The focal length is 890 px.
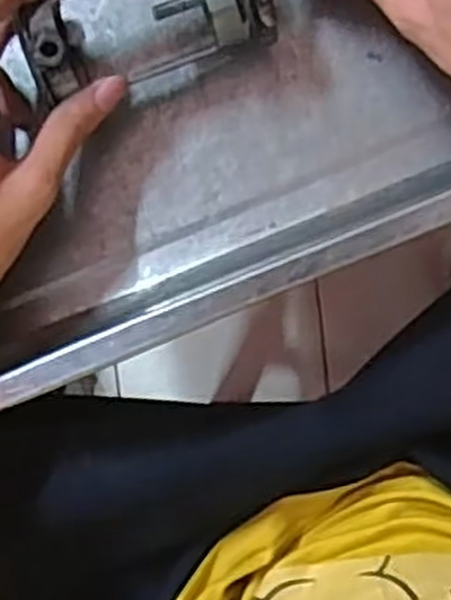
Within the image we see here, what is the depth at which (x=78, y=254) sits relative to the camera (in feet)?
1.42

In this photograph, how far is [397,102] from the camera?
0.42 metres

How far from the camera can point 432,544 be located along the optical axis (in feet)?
1.49

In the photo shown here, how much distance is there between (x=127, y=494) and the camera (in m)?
0.44

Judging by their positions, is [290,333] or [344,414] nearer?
[344,414]

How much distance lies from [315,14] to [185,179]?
0.10 metres

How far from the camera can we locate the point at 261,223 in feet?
1.41

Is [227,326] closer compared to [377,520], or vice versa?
[377,520]

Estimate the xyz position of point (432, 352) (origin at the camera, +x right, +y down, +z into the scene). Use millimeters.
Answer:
(105, 26, 452)

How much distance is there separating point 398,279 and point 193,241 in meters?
0.46

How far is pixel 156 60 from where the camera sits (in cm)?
42.9

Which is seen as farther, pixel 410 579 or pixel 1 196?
pixel 410 579

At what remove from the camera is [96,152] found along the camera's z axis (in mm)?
435

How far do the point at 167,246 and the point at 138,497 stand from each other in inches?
4.91

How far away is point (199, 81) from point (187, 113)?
0.054ft

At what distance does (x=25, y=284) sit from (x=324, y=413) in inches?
6.49

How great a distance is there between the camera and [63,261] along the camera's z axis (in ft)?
1.42

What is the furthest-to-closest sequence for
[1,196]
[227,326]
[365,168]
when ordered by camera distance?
[227,326], [365,168], [1,196]

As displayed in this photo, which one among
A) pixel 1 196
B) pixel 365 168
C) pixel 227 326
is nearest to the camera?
pixel 1 196

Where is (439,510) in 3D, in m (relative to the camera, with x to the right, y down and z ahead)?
(0.109, 0.108, 0.459)

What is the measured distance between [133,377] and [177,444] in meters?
0.40

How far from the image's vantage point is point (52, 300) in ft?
1.42

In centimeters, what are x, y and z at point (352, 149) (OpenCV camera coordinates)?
(6.0, -7.2, 42.5)
